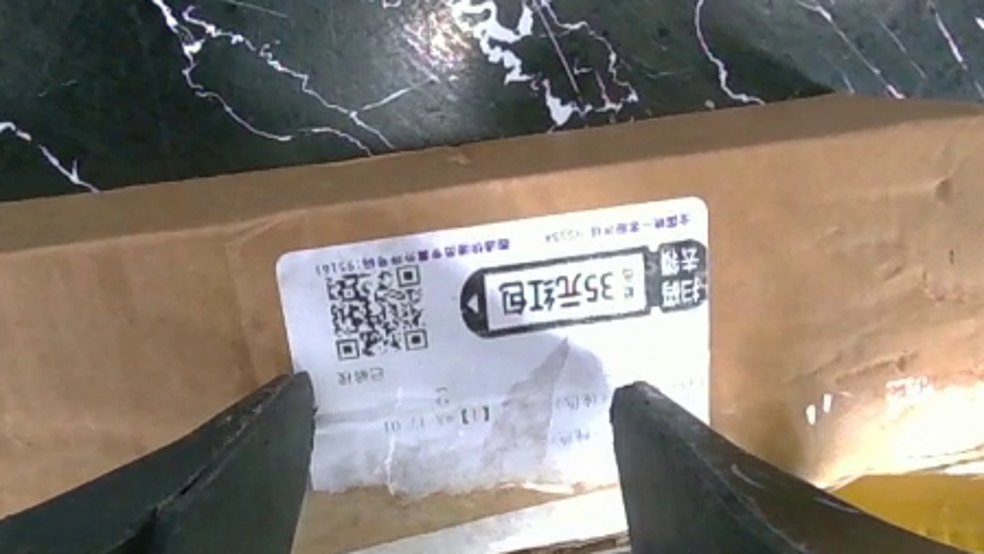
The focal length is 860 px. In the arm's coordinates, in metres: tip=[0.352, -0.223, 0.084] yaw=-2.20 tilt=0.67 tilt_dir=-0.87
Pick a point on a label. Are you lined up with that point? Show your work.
Label: at (465, 355)
Spot straight below the gripper: (454, 398)
Gap right in the picture ~ 0.003 m
Gap up in the picture ~ 0.008 m
Picture right, in the arm's axes = (cos(yaw), sin(yaw)) = (cos(-2.20), sin(-2.20)) = (-0.589, -0.808)
Picture up, in the arm's axes = (-sin(yaw), cos(yaw)) = (0.808, -0.589)
Move = gap right * picture right + gap up * picture up = 0.003 * (-0.589, -0.808) + 0.008 * (0.808, -0.589) = (0.005, -0.007) m
Target = tip + move = (0.352, -0.223) + (0.005, -0.007) = (0.357, -0.230) m
Distance to move = sqrt(0.005**2 + (-0.007)**2) = 0.009 m
Lined up (within 0.02 m)? 0.009 < 0.02, so yes
